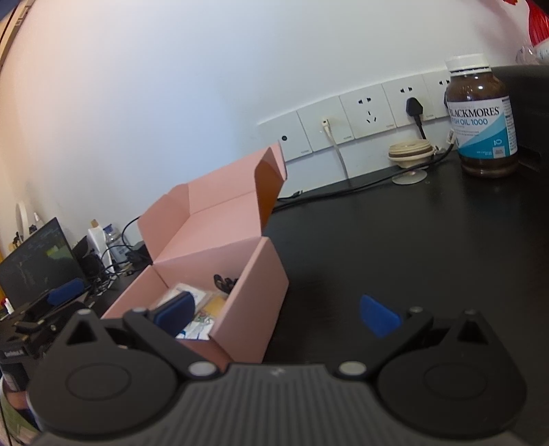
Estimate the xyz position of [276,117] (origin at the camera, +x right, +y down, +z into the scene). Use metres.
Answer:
(0.000, -0.222, 0.449)

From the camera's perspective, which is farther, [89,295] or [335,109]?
[89,295]

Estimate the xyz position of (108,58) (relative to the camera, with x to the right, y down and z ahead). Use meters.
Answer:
(-0.451, -0.473, 0.444)

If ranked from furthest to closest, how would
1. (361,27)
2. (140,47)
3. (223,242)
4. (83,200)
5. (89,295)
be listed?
(83,200)
(89,295)
(140,47)
(361,27)
(223,242)

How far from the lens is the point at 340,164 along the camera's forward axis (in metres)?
0.459

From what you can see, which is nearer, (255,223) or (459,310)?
(459,310)

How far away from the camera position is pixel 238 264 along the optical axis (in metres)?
0.252

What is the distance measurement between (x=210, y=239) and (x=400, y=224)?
0.689 feet

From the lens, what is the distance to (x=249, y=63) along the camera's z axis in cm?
40.9

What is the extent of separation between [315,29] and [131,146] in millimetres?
514

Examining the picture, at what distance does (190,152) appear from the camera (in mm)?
527

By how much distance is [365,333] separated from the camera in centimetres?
16.0

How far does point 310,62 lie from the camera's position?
1.266 ft

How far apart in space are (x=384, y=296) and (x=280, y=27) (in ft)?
1.571

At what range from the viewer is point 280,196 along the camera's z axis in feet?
1.715

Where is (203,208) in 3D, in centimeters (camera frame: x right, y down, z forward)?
(-10.8, -3.9, 36.8)

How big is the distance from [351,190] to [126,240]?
0.681 meters

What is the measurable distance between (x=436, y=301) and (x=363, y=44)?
1.431ft

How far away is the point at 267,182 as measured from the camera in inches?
9.92

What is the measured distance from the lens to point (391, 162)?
1.394 feet

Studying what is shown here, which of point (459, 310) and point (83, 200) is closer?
point (459, 310)

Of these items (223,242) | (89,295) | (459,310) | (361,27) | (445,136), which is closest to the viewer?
(459,310)

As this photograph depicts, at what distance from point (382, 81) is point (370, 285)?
37.7 cm
